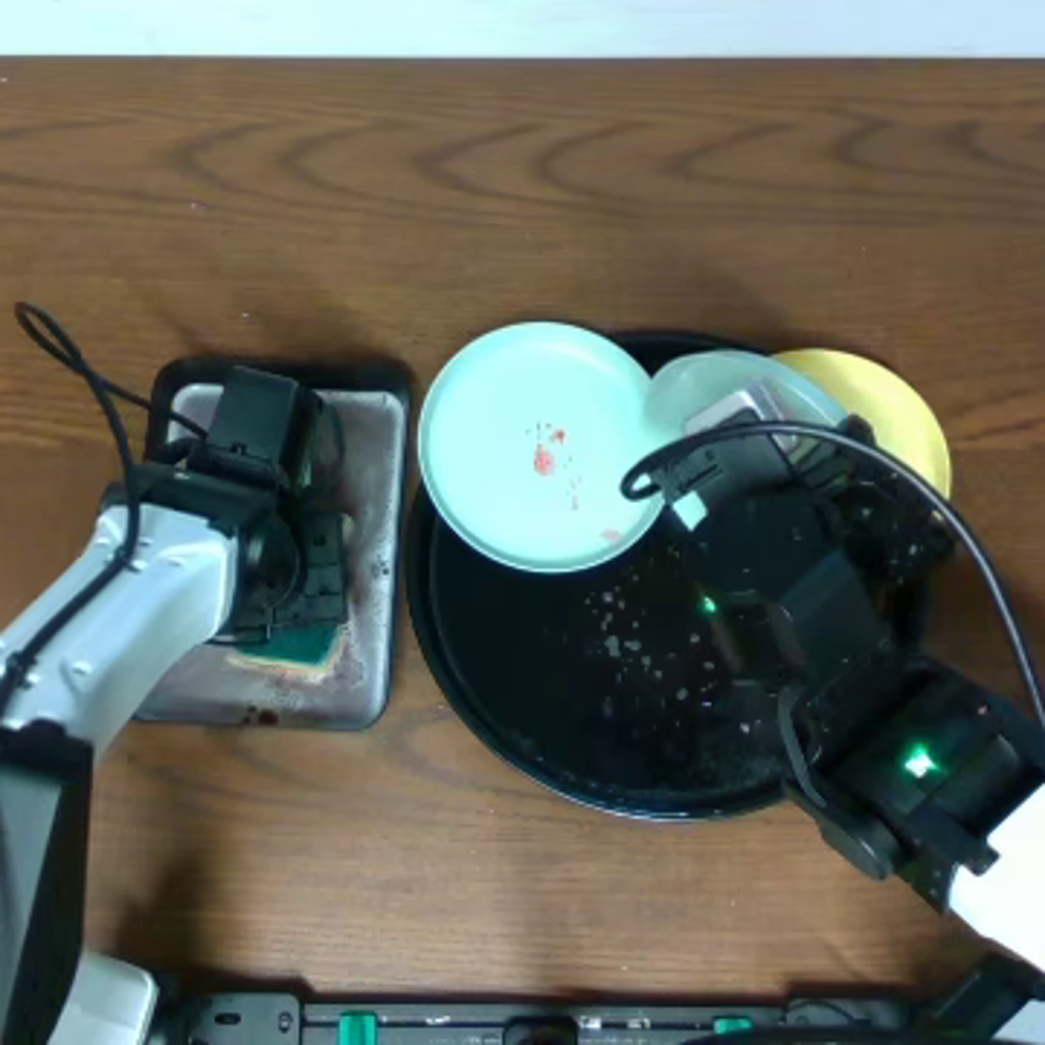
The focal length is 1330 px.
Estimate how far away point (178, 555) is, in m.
0.591
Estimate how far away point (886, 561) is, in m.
0.640
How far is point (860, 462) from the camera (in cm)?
62.2
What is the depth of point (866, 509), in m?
0.624
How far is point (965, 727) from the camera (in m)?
0.526
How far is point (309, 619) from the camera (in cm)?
81.0
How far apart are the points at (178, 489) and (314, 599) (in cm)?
18.6
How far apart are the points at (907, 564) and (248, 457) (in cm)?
33.8
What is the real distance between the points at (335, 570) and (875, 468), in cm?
33.7
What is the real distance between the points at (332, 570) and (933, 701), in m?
0.386
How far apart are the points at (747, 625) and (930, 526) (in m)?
0.140
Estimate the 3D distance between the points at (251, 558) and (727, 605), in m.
0.236
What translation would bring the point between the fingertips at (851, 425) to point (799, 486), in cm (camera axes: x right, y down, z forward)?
-4.5, 3.5, -6.6
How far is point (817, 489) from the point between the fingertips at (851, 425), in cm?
9.8
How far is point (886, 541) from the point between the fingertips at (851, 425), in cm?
10.3
